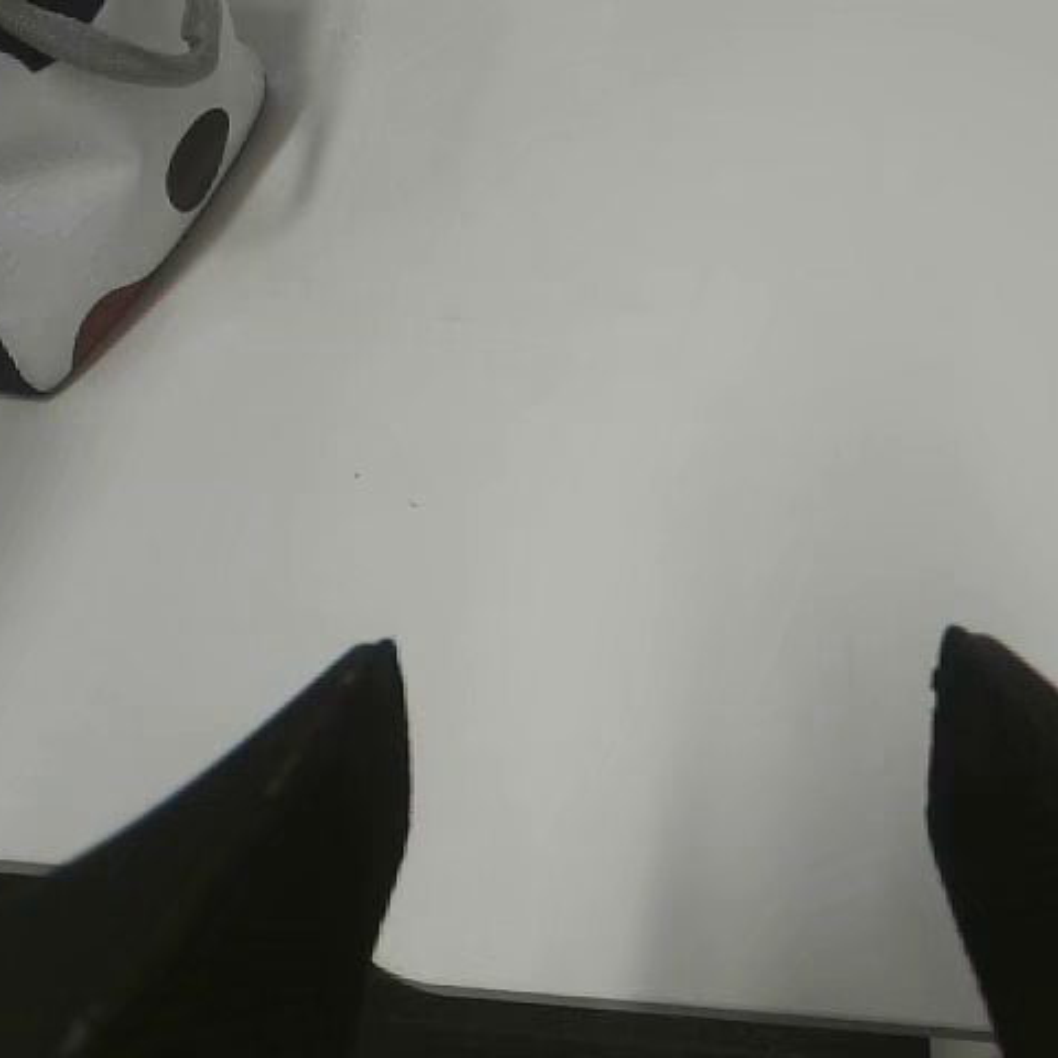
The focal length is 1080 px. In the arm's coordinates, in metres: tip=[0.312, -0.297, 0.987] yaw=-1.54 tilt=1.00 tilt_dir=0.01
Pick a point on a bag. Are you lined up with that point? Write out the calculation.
Bag: pixel (111, 109)
Where the gripper would land, going straight down: (622, 1011)
Gap right in the picture ≈ -0.200 m
Gap up in the picture ≈ 0.308 m
Picture right, in the arm's axes = (cos(yaw), sin(yaw)) = (cos(-1.54), sin(-1.54)) = (0.031, -1.000)
Picture up, in the arm's axes = (-sin(yaw), cos(yaw)) = (1.000, 0.031)
Move = gap right × picture right + gap up × picture up = -0.200 × (0.031, -1.000) + 0.308 × (1.000, 0.031) = (0.302, 0.210) m
Target = tip + move = (0.312, -0.297) + (0.302, 0.210) = (0.614, -0.087) m
Distance to move = √(0.302² + 0.210²) = 0.368 m
Lined up (within 0.02 m)? 0.368 ≥ 0.02, so no
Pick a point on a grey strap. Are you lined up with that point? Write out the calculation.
Grey strap: pixel (62, 38)
Where the gripper would land, going straight down: (622, 1011)
Gap right in the picture ≈ -0.197 m
Gap up in the picture ≈ 0.293 m
Picture right, in the arm's axes = (cos(yaw), sin(yaw)) = (cos(-1.54), sin(-1.54)) = (0.031, -1.000)
Picture up, in the arm's axes = (-sin(yaw), cos(yaw)) = (1.000, 0.031)
Move = gap right × picture right + gap up × picture up = -0.197 × (0.031, -1.000) + 0.293 × (1.000, 0.031) = (0.287, 0.206) m
Target = tip + move = (0.312, -0.297) + (0.287, 0.206) = (0.599, -0.091) m
Distance to move = √(0.287² + 0.206²) = 0.353 m
Lined up (within 0.02 m)? 0.353 ≥ 0.02, so no
